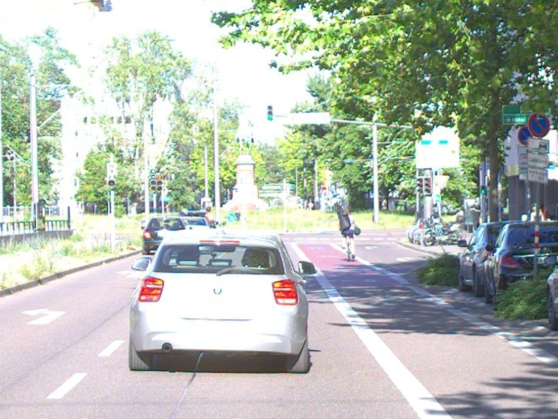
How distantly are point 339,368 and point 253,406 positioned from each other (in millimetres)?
5581

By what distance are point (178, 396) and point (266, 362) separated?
4.24ft

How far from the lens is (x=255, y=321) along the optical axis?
841 inches

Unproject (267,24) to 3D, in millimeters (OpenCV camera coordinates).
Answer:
(-178, -2812, 35016)

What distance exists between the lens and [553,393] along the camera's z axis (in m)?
21.4

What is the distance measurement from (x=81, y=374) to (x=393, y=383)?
3.22 m

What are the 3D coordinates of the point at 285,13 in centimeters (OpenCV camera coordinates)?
(10, -298, 3493)

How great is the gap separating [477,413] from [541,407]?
0.82m

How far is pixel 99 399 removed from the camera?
64.8ft

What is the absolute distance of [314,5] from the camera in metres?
35.2

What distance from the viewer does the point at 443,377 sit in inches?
937

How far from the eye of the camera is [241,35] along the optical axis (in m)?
35.1

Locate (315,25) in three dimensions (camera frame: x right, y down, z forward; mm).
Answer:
(519, -2587, 32358)

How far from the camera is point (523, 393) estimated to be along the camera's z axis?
70.0ft

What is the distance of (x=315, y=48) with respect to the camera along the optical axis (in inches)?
1279

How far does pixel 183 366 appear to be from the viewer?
72.1 feet
